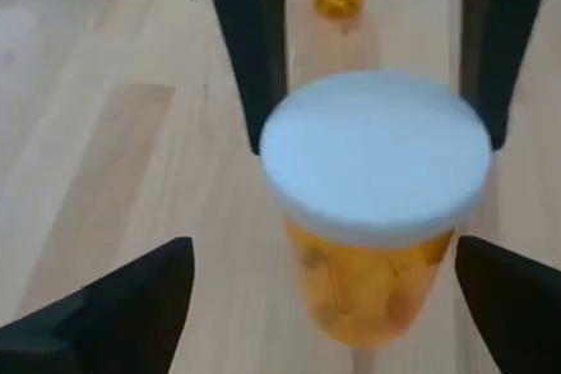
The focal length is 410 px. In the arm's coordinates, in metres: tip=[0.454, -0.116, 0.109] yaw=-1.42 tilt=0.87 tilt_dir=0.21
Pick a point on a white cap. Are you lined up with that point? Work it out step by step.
White cap: pixel (375, 155)
Going straight down, the gripper lands at: (328, 256)
Gap right in the image ≈ 0.009 m
Gap up in the image ≈ 0.006 m
Image right, in the arm's axes = (cos(yaw), sin(yaw)) = (cos(-1.42), sin(-1.42)) = (0.150, -0.989)
Image up, in the arm's axes = (-sin(yaw), cos(yaw)) = (0.989, 0.150)
Move = gap right × image right + gap up × image up = 0.009 × (0.150, -0.989) + 0.006 × (0.989, 0.150) = (0.007, -0.008) m
Target = tip + move = (0.454, -0.116) + (0.007, -0.008) = (0.461, -0.124) m
Length of the move = √(0.007² + (-0.008)²) = 0.011 m
Lined up (within 0.02 m)? 0.011 < 0.02, so yes
